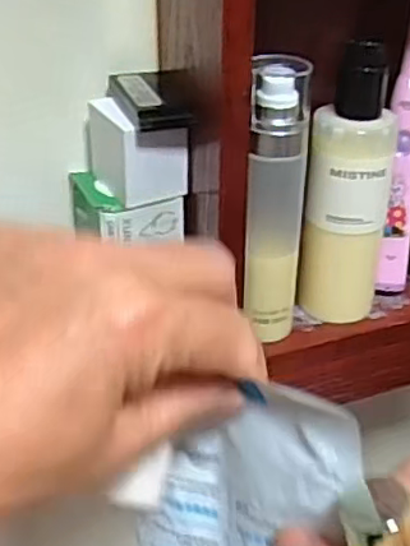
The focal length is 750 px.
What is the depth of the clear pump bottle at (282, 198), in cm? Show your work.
Edge pixels: (282, 53), (271, 342)
Physical size ~ 16.9 cm
Apparent size = sqrt((282 - 271)**2 + (342 - 53)**2) = 289 px
Depth = focal length * physical size / apparent size = 750 * 16.9 / 289 = 43.9 cm
